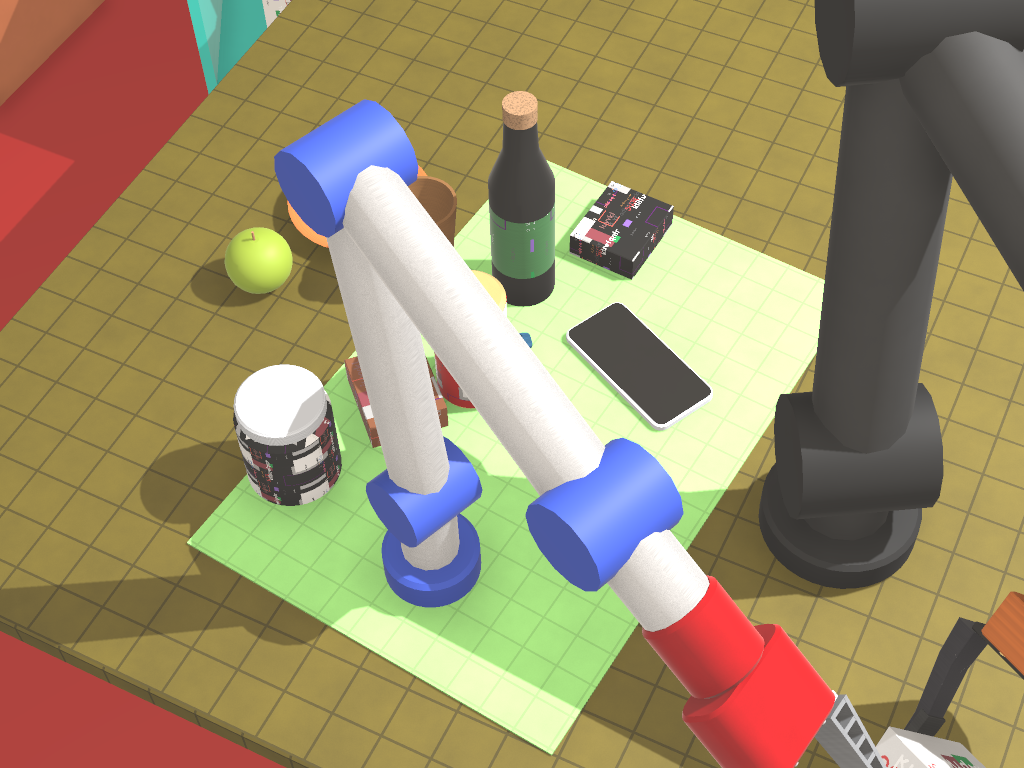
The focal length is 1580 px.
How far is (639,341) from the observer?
4.790 ft

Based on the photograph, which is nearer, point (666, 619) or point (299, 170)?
point (666, 619)

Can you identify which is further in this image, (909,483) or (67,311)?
(67,311)

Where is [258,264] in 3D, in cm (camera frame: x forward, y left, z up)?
(147.5, 23.7, 11.2)

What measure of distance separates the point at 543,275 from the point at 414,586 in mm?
346

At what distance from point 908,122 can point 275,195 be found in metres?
0.761

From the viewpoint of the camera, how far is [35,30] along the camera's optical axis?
3.076 metres

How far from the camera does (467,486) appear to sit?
1.219m

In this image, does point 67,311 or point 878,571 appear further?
point 67,311

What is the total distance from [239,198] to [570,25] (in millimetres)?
427

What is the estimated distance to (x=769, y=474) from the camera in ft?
4.398

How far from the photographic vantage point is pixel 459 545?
1299mm

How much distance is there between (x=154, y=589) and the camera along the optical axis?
132.2 cm

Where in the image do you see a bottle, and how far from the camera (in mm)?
[522, 207], 1391 mm

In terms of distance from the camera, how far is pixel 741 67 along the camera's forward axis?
170.0cm

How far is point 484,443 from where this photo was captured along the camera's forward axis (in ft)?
4.605

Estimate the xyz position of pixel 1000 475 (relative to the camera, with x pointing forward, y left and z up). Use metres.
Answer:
(1.374, -0.425, -0.080)

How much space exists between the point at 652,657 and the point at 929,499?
253mm

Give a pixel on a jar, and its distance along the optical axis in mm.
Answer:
[287, 435], 1286 mm
